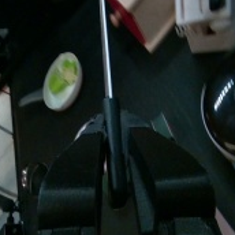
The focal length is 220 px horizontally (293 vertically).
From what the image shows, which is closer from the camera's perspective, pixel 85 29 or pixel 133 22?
pixel 133 22

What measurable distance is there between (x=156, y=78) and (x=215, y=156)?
0.155 metres

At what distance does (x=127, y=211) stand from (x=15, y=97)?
1.594ft

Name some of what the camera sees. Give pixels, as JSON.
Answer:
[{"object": "cleaver", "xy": [105, 45]}]

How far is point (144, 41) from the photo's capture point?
1.470ft

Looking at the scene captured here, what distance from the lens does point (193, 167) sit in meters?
0.081

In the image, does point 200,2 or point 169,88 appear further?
point 169,88

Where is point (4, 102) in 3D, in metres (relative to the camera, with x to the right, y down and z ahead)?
(-1.075, -0.101, 1.974)

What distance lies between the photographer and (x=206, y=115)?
0.295m

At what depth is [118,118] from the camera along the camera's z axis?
4.98 inches

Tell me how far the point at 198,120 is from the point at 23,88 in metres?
0.536

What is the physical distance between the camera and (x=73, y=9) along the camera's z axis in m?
0.666

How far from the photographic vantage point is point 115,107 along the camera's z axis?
128 millimetres

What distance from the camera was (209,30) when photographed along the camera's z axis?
1.099 ft

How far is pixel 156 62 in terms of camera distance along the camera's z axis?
0.439 metres

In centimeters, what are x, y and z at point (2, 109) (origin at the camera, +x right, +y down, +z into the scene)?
(-109.5, -5.2, 196.5)

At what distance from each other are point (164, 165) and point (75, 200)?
34 mm

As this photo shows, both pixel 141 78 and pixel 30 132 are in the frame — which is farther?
pixel 30 132
